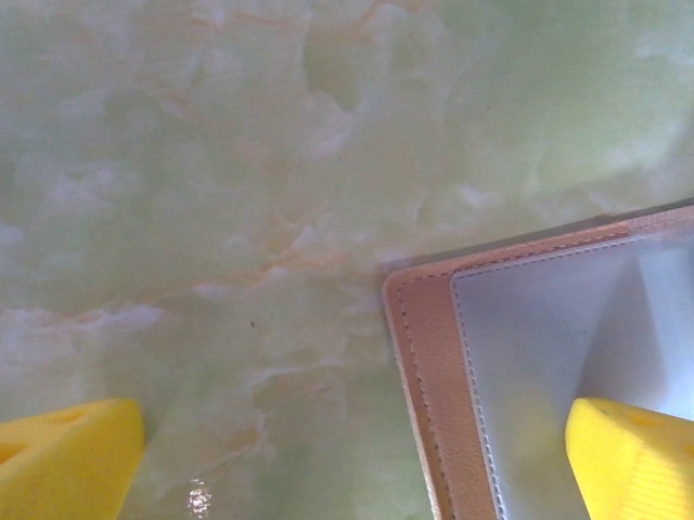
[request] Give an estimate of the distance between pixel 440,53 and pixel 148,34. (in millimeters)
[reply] I get 68 mm.
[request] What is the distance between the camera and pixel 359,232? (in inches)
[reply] I'd estimate 3.9 in.
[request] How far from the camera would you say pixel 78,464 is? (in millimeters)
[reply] Pixel 78,464 sits about 73 mm away.
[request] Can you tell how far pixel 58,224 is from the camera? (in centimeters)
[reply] Approximately 9.5 cm.
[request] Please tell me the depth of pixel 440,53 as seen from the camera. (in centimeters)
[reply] Approximately 10.0 cm.
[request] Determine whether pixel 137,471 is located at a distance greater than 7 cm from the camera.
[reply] yes
